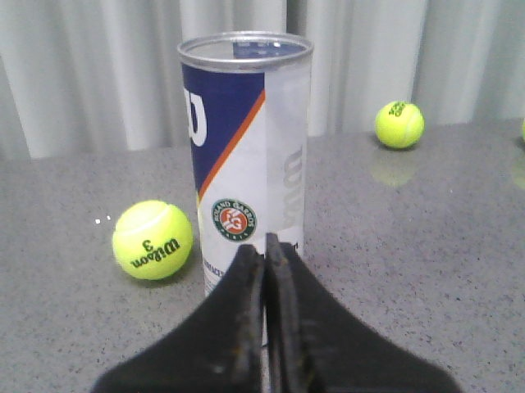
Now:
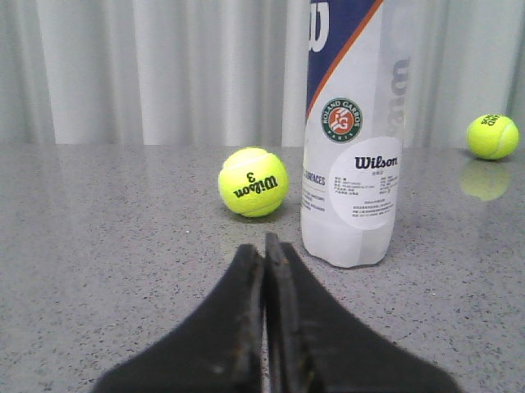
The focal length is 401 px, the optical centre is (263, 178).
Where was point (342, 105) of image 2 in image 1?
[232, 206]
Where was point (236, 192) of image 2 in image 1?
[133, 263]
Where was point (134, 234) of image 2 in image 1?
[17, 329]
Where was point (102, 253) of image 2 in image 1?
out of view
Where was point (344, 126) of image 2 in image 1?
[238, 226]
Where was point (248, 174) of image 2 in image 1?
[145, 243]
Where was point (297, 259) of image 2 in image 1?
on the gripper
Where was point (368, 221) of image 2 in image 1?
hidden
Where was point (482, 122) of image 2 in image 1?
[390, 112]
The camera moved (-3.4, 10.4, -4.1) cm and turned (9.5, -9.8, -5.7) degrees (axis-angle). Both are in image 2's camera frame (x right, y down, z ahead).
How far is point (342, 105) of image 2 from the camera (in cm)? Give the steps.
In image 1: (232, 206)
Lens distortion: small
Without the rotation = (232, 206) rotated by (-9.5, 9.8, 5.7) degrees = (295, 274)
Parallax in y = 274 - 105 = 169 px
Pixels from centre = 274 - 178 = 96 px
Depth = (focal length × move down - pixels from centre × move ahead) / parallax = (401 × 10.4 - 96 × (-4.1)) / 169 = (4170.4 - (-393.6)) / 169 = 4564 / 169 = 27.0 cm
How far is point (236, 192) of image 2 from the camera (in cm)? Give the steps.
In image 1: (133, 263)
Lens distortion: small
Without the rotation = (133, 263) rotated by (-9.5, 9.8, 5.7) degrees = (190, 320)
Parallax in y = 320 - 192 = 128 px
Pixels from centre = 320 - 178 = 142 px
Depth = (focal length × move down - pixels from centre × move ahead) / parallax = (401 × 10.4 - 142 × (-4.1)) / 128 = (4170.4 - (-582.2)) / 128 = 4752.6 / 128 = 37.1 cm
